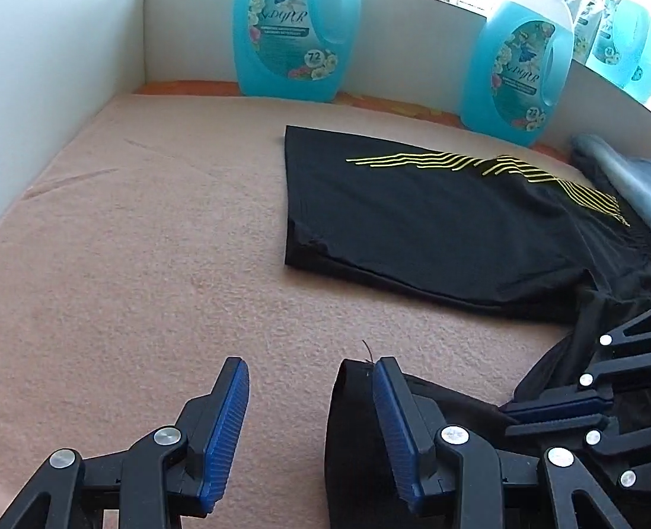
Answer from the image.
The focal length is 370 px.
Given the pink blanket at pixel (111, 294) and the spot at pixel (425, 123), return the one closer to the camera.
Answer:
The nearer one is the pink blanket at pixel (111, 294).
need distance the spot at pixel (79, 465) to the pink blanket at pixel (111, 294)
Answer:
Looks like 15.3 cm.
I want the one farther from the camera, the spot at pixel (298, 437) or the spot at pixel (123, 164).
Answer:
Farther: the spot at pixel (123, 164)
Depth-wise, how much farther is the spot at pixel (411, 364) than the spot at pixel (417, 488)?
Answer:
The spot at pixel (411, 364) is farther by 12.6 cm.
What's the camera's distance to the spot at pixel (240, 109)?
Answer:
Maybe 40.8 cm.
